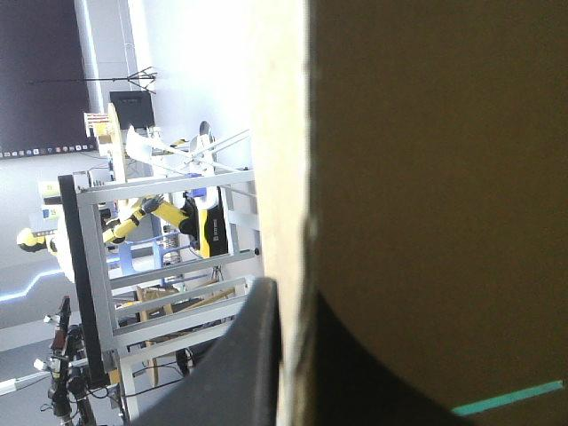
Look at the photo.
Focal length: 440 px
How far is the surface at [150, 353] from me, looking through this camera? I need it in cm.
154.8cm

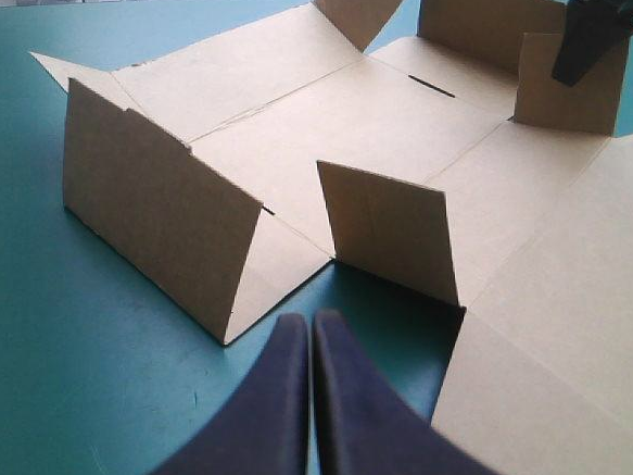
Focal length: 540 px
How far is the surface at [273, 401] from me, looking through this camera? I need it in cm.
8.2cm

